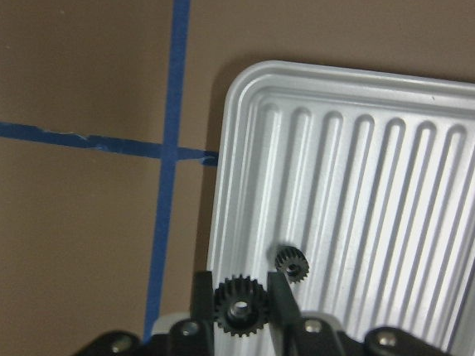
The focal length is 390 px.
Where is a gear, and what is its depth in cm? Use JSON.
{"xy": [241, 300], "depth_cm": 14.5}
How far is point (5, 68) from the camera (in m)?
0.24
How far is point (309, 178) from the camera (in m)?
0.25
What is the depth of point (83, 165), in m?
0.25
